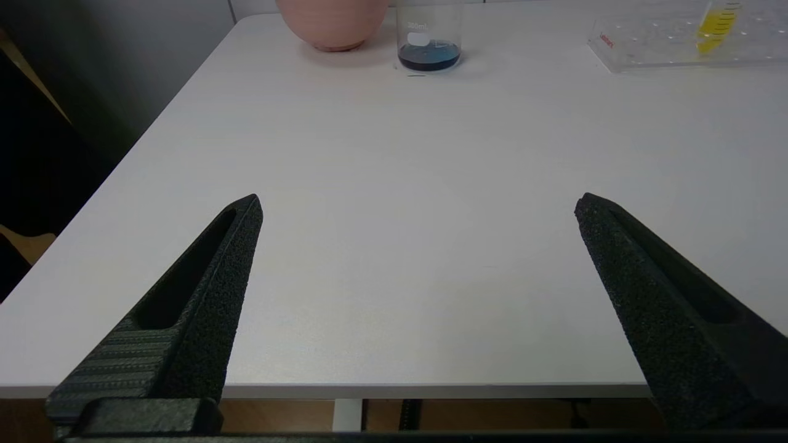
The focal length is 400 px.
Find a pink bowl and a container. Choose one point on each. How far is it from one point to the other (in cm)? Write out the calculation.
Pink bowl: pixel (332, 23), depth: about 45.9 cm
Container: pixel (439, 37), depth: about 43.2 cm
Difference across the image: about 12.4 cm
Depth difference = 45.9 - 43.2 = 2.7 cm
Total distance = sqrt(difference across the image^2 + depth difference^2) = sqrt(12.4^2 + 2.7^2) = 12.7 cm
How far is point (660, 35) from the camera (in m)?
0.417
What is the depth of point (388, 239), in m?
0.280
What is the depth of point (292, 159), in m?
0.353
